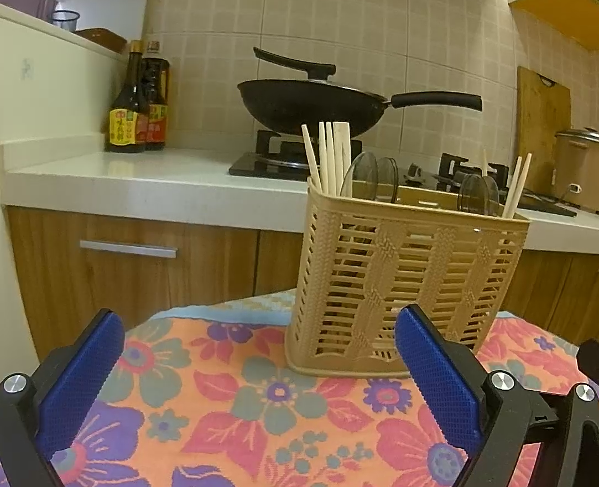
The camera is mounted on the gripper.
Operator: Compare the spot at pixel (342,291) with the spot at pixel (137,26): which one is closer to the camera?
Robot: Should be the spot at pixel (342,291).
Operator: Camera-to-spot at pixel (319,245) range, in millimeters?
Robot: Close to 226 millimeters.
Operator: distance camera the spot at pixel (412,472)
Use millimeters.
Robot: About 173 millimeters from the camera.
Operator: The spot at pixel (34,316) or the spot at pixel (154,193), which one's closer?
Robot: The closer one is the spot at pixel (154,193).
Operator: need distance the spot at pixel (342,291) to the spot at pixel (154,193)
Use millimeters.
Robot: Straight line: 269 millimeters.
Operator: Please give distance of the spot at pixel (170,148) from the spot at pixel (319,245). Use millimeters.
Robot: Best guess: 839 millimeters.
